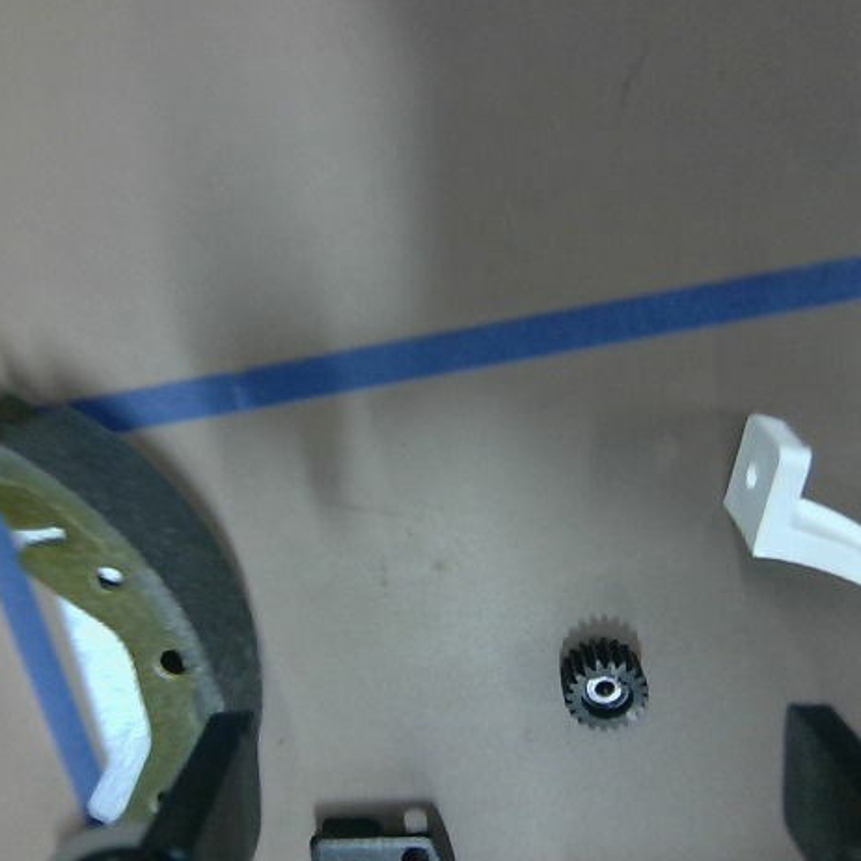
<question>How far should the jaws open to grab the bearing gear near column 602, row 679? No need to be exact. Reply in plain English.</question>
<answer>The width across the bearing gear near column 602, row 679 works out to 2 centimeters.</answer>
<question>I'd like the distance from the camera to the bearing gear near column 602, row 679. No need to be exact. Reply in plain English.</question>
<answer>Seen from the camera, the bearing gear near column 602, row 679 lies at a depth of 22 centimeters.</answer>
